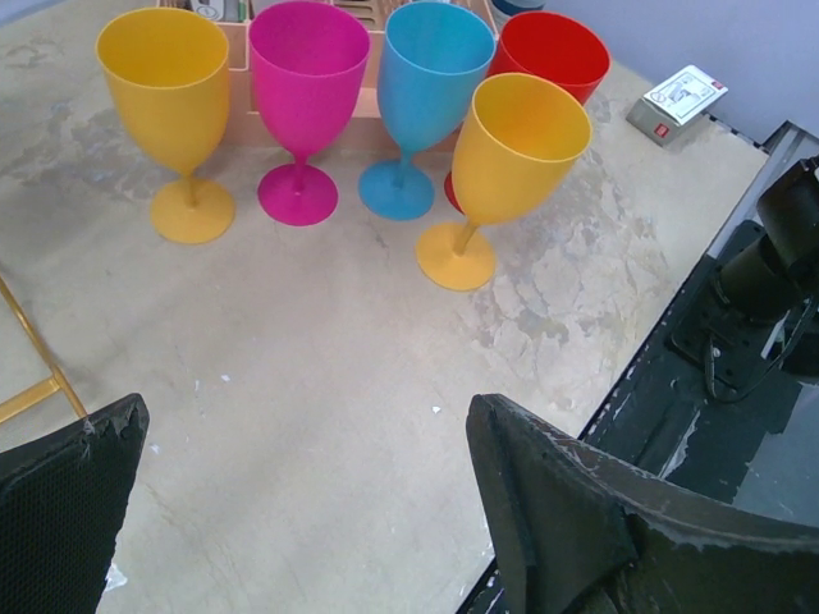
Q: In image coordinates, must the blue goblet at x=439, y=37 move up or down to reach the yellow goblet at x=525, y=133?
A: Down.
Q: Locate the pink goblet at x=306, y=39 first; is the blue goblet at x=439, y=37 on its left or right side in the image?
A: Right.
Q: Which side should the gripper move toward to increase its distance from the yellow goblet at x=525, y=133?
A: Left.
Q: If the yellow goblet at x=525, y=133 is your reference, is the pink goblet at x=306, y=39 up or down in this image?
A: Up.
